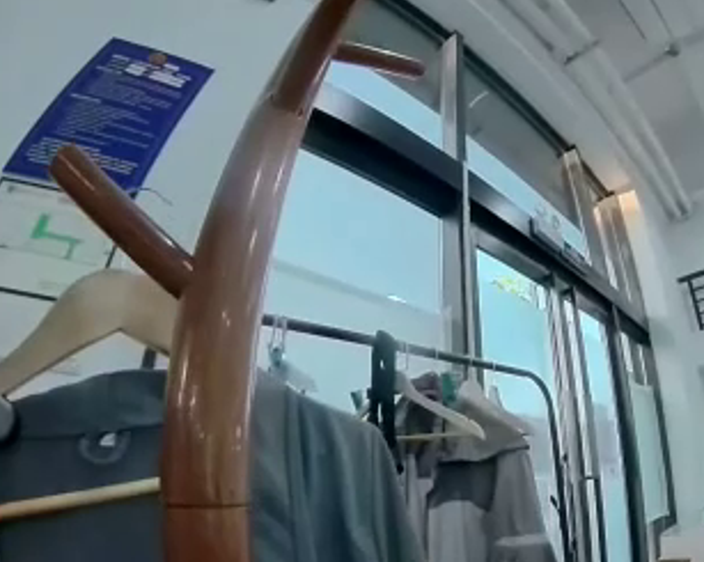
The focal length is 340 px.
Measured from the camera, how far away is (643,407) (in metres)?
2.067

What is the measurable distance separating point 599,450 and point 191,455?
229.6 cm

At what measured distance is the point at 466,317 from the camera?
4.437ft

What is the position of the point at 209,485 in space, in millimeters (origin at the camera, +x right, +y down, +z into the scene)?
(-54, 64, 111)

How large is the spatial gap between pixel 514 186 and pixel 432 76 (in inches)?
39.84

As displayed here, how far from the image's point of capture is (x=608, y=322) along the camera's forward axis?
218.0 centimetres

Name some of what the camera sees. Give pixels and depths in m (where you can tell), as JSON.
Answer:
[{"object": "garment", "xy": [63, 478]}, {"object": "rack", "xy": [209, 395], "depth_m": 0.127}]

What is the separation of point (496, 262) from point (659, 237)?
10.504ft

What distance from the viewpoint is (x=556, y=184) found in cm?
304.0

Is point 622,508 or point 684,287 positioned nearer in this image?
point 622,508

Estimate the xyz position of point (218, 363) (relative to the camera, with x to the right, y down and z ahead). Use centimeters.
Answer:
(-5.0, 2.8, 13.3)

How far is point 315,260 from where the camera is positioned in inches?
51.40

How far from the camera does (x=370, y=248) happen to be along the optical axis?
4.776 ft

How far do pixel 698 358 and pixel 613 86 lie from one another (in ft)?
10.745

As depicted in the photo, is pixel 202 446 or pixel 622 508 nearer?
pixel 202 446

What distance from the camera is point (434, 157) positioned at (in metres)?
1.680

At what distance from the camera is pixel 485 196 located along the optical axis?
1772 mm

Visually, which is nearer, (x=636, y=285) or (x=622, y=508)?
(x=622, y=508)
